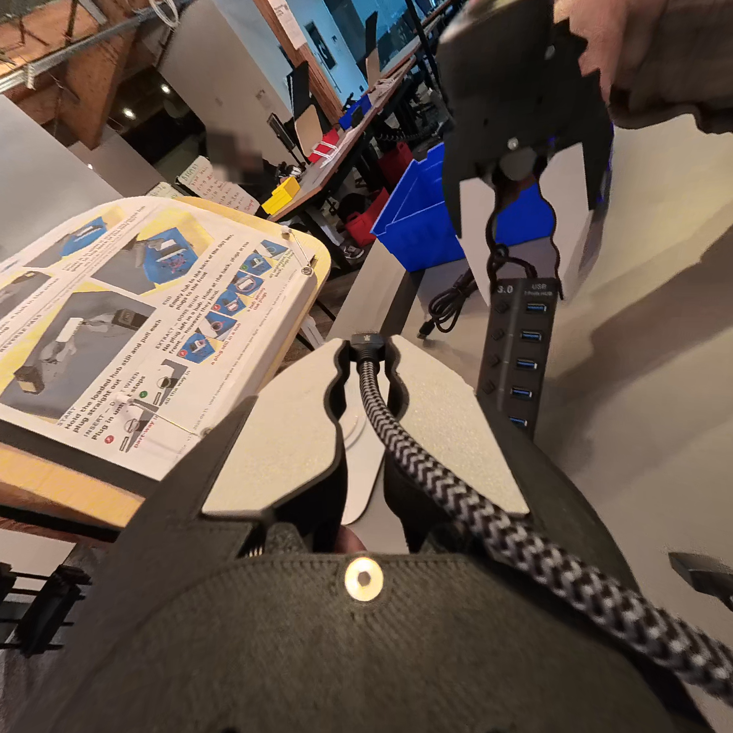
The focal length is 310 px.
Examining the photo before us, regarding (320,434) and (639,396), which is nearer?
(320,434)

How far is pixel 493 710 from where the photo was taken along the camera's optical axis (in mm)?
37

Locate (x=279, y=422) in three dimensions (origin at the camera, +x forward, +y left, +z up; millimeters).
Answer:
(84, 24, -15)

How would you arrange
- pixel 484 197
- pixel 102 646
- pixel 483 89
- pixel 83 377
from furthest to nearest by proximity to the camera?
1. pixel 83 377
2. pixel 484 197
3. pixel 483 89
4. pixel 102 646

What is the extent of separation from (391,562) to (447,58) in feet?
0.609

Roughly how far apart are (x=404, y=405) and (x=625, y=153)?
0.534 metres

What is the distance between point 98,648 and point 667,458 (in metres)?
0.295

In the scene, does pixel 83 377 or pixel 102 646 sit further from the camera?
pixel 83 377

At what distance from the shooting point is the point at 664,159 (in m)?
0.356

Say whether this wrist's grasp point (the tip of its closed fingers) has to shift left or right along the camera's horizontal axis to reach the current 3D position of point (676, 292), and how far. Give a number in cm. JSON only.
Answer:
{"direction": "right", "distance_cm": 26.8}

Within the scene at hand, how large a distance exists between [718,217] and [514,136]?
24.4 cm

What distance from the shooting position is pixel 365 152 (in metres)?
2.912

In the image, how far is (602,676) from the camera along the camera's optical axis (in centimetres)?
4.0

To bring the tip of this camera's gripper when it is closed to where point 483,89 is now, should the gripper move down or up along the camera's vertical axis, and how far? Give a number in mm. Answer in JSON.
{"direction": "up", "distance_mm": 113}

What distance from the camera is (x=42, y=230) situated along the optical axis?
3224 mm

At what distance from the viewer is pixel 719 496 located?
0.186 metres

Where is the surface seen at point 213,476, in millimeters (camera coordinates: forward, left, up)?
(69, 34, -25)

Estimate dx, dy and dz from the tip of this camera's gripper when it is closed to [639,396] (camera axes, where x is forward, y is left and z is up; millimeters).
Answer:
(97, -212, -34)

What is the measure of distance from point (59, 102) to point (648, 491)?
7.577 meters

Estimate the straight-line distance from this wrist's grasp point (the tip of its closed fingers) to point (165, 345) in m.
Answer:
0.237

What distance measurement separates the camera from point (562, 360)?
0.292 m

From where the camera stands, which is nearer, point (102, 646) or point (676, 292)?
point (102, 646)

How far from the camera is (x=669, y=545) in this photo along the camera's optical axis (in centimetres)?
18.7

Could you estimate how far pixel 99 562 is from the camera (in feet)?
7.736

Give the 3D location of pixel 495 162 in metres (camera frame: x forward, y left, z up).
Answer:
(0.212, -0.089, 0.141)

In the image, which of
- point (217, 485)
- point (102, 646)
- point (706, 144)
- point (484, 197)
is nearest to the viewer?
point (102, 646)

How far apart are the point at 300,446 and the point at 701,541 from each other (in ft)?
0.823
